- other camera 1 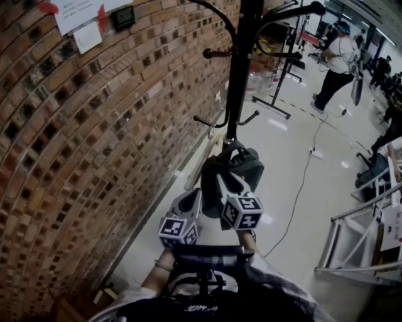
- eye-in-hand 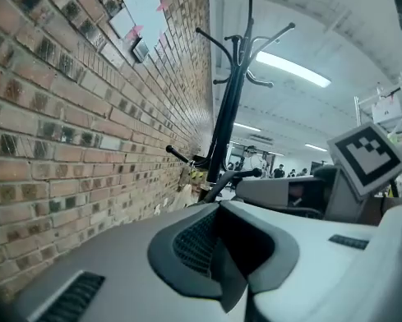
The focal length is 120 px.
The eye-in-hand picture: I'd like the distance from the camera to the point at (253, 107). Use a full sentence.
The point at (253, 107) lies at roughly 3.32 m from the camera.
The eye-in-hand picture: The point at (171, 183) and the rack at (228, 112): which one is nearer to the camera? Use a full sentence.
Looking at the point at (171, 183) and the rack at (228, 112), the camera sits closer to the rack at (228, 112).
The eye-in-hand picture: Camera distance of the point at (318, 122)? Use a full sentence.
The point at (318, 122) appears at a camera distance of 2.61 m.
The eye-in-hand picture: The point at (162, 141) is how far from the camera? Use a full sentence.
The point at (162, 141) appears at a camera distance of 0.97 m.
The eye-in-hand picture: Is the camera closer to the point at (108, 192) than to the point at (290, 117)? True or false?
True.
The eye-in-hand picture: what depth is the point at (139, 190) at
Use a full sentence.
Looking through the camera, the point at (139, 190) is about 0.84 m away.
